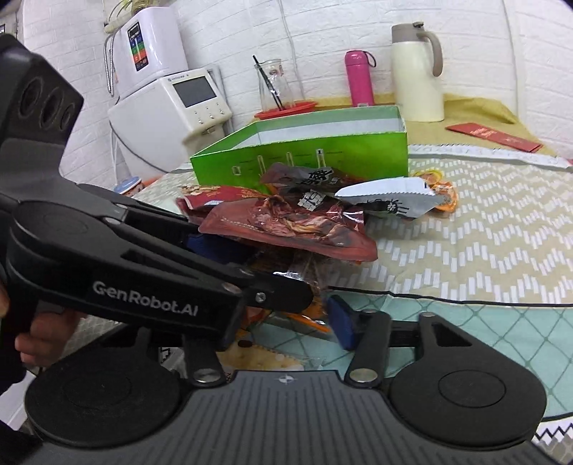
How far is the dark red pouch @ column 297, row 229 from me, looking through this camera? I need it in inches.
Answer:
6.5 in
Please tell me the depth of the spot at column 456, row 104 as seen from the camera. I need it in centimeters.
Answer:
55.6 cm
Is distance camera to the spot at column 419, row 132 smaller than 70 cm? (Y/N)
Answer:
Y
